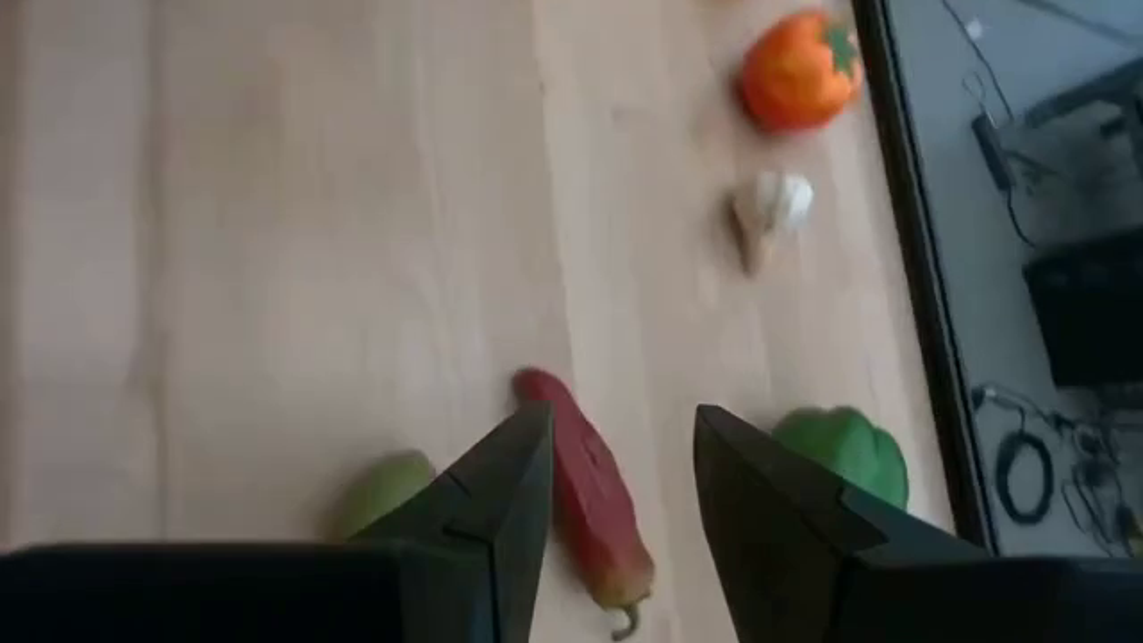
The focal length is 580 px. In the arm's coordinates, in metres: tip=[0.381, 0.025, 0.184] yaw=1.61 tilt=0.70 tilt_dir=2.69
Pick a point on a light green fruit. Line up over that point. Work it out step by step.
Light green fruit: at (402, 472)
Spot straight below the gripper: (451, 451)
Offset right in the image ≈ -0.026 m
Offset up in the image ≈ -0.010 m
Image right, in the arm's axes = (cos(yaw), sin(yaw)) = (cos(1.61), sin(1.61)) = (-0.039, 0.999)
Image up, in the arm's axes = (-sin(yaw), cos(yaw)) = (-0.999, -0.039)
Move = offset right × image right + offset up × image up = -0.026 × (-0.039, 0.999) + (-0.010) × (-0.999, -0.039) = (0.011, -0.026) m
Target = tip + move = (0.381, 0.025) + (0.011, -0.026) = (0.392, -0.001) m
Length of the move = √(0.011² + (-0.026)²) = 0.028 m
Lined up before moving (within 0.02 m)? 0.028 ≥ 0.02, so no
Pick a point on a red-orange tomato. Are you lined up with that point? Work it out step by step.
Red-orange tomato: at (804, 74)
Spot straight below the gripper: (451, 451)
Offset right in the image ≈ 0.203 m
Offset up in the image ≈ 0.237 m
Image right, in the arm's axes = (cos(yaw), sin(yaw)) = (cos(1.61), sin(1.61)) = (-0.039, 0.999)
Image up, in the arm's axes = (-sin(yaw), cos(yaw)) = (-0.999, -0.039)
Move = offset right × image right + offset up × image up = 0.203 × (-0.039, 0.999) + 0.237 × (-0.999, -0.039) = (-0.245, 0.194) m
Target = tip + move = (0.381, 0.025) + (-0.245, 0.194) = (0.136, 0.219) m
Length of the move = √((-0.245)² + 0.194²) = 0.313 m
Lined up (within 0.02 m)? 0.313 ≥ 0.02, so no
